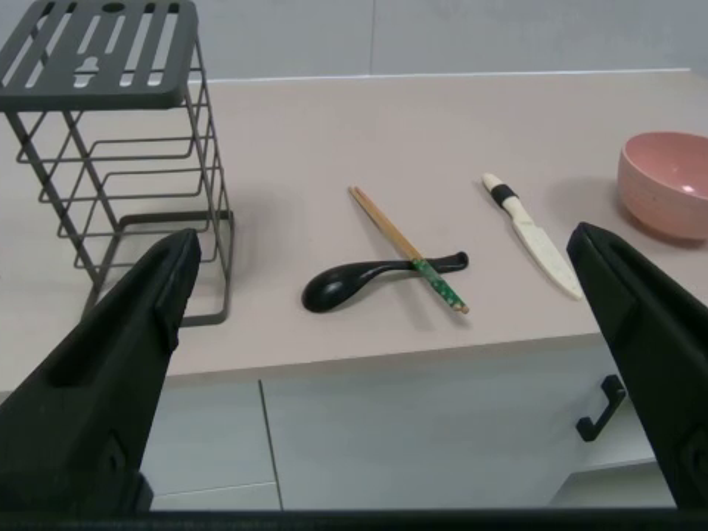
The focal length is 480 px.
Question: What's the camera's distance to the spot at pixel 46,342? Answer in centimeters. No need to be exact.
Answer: About 39cm

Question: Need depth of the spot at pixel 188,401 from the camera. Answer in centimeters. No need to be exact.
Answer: About 41cm

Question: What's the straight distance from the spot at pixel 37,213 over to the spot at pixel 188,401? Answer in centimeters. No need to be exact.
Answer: About 29cm

